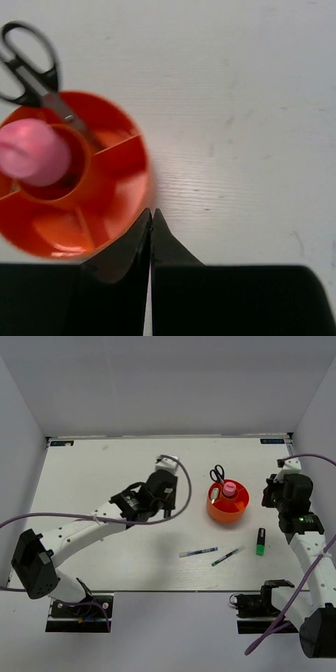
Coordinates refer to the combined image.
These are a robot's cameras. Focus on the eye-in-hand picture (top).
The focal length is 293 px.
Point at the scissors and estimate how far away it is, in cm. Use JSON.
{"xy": [19, 59], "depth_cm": 23.8}
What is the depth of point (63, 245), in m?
0.301
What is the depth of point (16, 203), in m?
0.257
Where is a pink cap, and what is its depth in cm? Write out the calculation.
Location: (29, 149)
Opposite edges: (18, 179), (46, 123)
Size in the image = √((46 − 18)² + (179 − 123)²) = 63 px
Physical size ≈ 4.2 cm
Distance = focal length × physical size / size in the image = 293 × 4.2 / 63 = 19.5 cm
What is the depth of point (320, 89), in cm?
34.8
